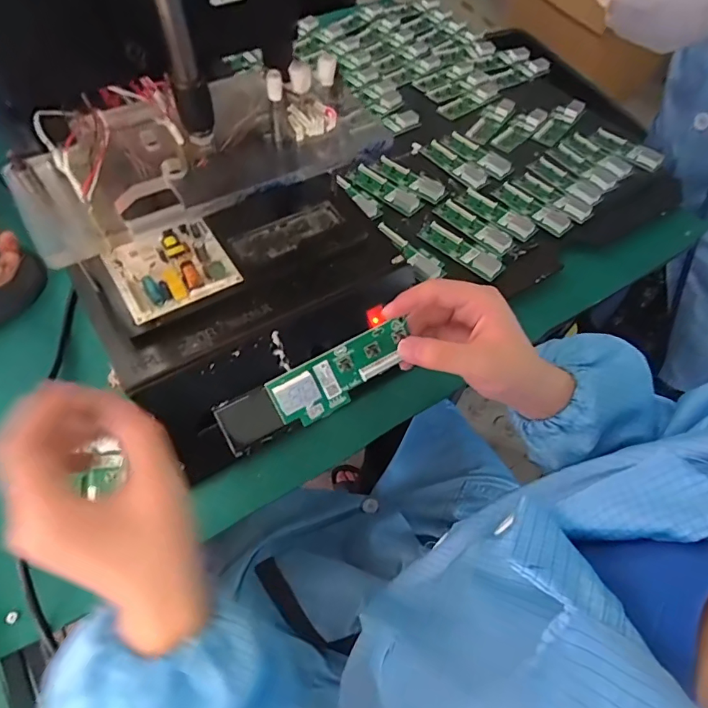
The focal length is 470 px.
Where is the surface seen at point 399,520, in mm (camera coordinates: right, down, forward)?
(55, 199, 553)

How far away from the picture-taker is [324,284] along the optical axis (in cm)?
42.4

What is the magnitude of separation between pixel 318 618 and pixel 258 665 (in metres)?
0.26

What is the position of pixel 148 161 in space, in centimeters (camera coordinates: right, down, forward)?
(-14.6, -13.7, 35.2)

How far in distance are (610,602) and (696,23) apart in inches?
23.78

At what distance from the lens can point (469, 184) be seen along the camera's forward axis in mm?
589

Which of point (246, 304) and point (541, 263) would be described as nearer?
point (246, 304)

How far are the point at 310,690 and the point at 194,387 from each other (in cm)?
32.2

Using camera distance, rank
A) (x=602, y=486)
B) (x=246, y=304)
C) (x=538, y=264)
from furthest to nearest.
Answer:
(x=538, y=264) → (x=246, y=304) → (x=602, y=486)

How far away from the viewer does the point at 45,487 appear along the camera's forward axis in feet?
0.70

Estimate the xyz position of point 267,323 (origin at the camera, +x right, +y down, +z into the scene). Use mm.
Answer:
(-71, -24, 395)

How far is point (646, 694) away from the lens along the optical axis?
0.450 feet

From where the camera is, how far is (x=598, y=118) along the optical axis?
26.17 inches

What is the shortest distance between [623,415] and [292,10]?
376 mm

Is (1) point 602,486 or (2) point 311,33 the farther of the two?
(2) point 311,33

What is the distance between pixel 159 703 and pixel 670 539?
0.820ft

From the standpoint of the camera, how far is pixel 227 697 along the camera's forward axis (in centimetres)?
22.5

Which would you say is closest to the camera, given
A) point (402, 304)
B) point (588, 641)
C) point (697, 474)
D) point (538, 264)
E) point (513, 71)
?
point (588, 641)

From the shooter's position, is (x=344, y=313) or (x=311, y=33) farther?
(x=311, y=33)

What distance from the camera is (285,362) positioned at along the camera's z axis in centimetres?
40.1

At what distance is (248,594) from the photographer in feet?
1.59

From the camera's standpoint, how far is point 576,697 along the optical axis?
148 mm

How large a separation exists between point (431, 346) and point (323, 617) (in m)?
0.34
